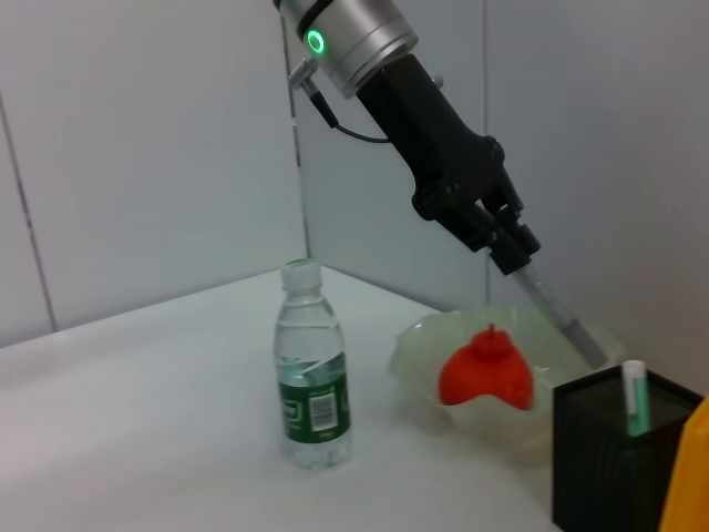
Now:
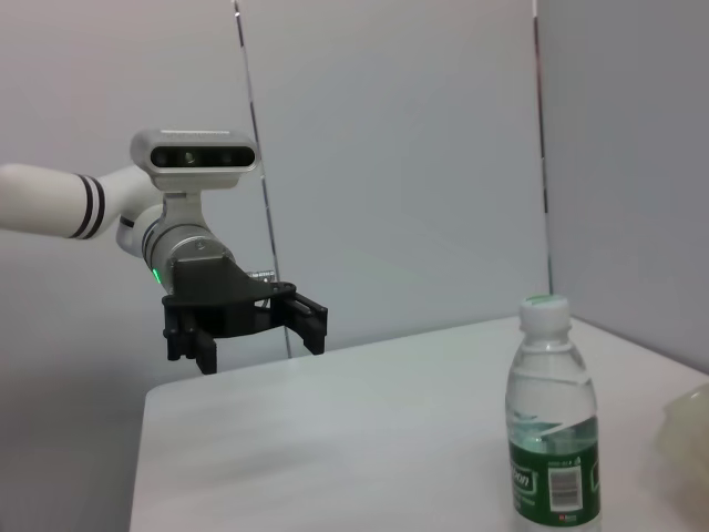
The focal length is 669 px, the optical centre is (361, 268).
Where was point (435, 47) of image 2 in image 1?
[186, 17]
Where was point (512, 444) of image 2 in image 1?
[280, 383]
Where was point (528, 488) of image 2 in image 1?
[295, 416]
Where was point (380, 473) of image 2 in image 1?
[165, 426]
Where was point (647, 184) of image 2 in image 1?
[379, 153]
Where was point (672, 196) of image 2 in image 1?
[399, 164]
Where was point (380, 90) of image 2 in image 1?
[132, 57]
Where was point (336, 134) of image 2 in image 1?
[88, 101]
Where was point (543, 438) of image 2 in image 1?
[304, 374]
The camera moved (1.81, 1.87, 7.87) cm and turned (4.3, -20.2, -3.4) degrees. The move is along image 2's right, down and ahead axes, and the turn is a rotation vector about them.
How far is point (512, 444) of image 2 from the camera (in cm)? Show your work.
In image 1: (280, 383)
Lens distortion: small
With the camera's turn undone = (280, 383) rotated by (-4.3, 20.2, 3.4) degrees = (511, 441)
Shift in y = 441 - 444 = -3 px, too small to triangulate
Depth by eye ≈ 46.1 cm
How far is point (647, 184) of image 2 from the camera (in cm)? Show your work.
In image 1: (379, 153)
Lens distortion: small
With the camera's turn undone = (379, 153) rotated by (-4.3, 20.2, 3.4) degrees = (632, 206)
Shift in y = 206 - 184 = 22 px
Pixels from centre = 206 - 268 = -62 px
Depth = (focal length × move down - pixels from centre × move ahead) / shift = (669 × 1.87 - (-62) × 7.87) / 22 = (1251.03 - (-487.94)) / 22 = 1738.97 / 22 = 79.0 cm
